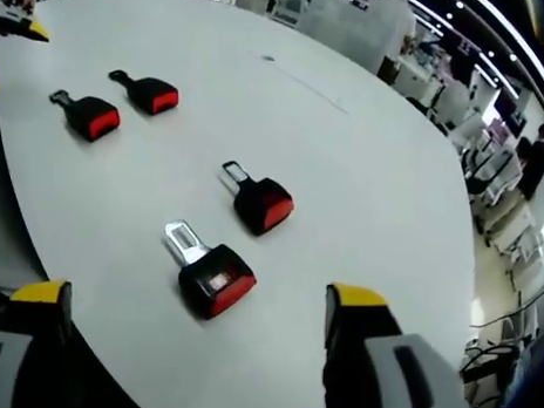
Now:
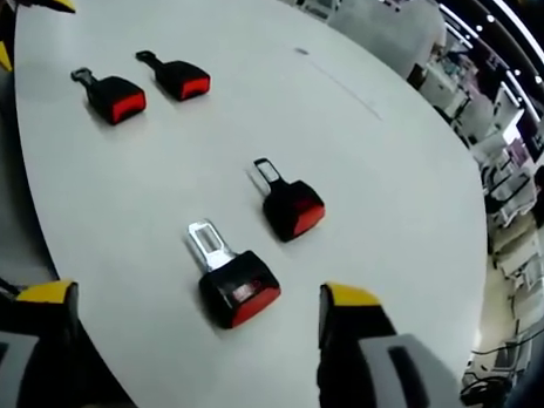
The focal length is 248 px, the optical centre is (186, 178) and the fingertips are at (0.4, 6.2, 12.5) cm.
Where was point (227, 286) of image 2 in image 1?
[204, 278]
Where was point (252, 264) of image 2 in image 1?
[226, 256]
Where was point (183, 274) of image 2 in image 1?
[163, 270]
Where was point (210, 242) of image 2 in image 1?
[186, 239]
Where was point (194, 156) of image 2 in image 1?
[166, 164]
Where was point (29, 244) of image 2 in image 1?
[19, 250]
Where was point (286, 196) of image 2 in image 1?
[255, 193]
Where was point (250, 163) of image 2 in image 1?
[219, 167]
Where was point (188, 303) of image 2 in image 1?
[169, 296]
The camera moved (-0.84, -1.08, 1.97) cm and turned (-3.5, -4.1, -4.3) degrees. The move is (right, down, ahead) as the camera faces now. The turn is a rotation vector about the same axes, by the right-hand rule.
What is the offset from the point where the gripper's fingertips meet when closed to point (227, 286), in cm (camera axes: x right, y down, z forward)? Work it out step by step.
Same point in image 1: (204, 278)
Lens distortion: too large to triangulate
Estimated depth ≈ 16.0 cm
Right of the camera ≈ 2.9 cm
Down from the camera ≈ 7.6 cm
Offset = (right, down, depth) - fingertips = (2.9, 7.6, 16.0) - (0.4, 6.2, 12.5) = (2.5, 1.4, 3.5) cm
Would the fingertips close on that exact spot? no
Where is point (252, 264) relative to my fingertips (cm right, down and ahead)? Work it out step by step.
Same point in image 1: (226, 256)
Lens distortion: too large to triangulate
Estimated depth ≈ 17.1 cm
Right of the camera ≈ 4.9 cm
Down from the camera ≈ 6.4 cm
Offset = (right, down, depth) - fingertips = (4.9, 6.4, 17.1) - (0.4, 6.2, 12.5) = (4.5, 0.2, 4.6) cm
Would the fingertips close on that exact spot? no
